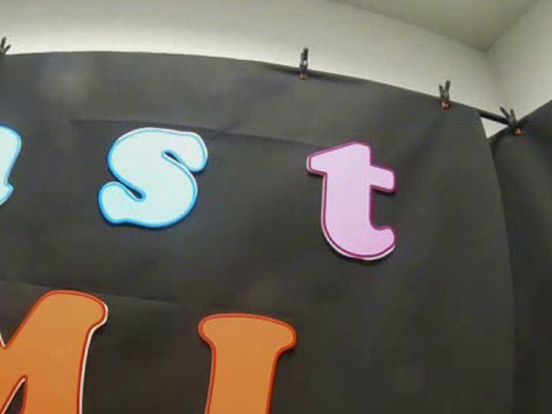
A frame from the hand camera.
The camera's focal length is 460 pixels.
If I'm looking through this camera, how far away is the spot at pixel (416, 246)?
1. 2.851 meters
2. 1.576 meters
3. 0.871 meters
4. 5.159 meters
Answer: 3. 0.871 meters
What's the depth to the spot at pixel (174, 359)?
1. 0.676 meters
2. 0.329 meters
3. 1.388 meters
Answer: 1. 0.676 meters
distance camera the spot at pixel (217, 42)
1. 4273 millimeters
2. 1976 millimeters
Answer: 2. 1976 millimeters
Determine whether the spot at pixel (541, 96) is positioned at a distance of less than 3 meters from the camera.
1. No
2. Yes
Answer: 2. Yes
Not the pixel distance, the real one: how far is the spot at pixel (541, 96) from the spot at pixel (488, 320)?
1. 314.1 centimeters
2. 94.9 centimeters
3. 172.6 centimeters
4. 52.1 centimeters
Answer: 3. 172.6 centimeters
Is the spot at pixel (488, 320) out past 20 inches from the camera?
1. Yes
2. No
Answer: 1. Yes
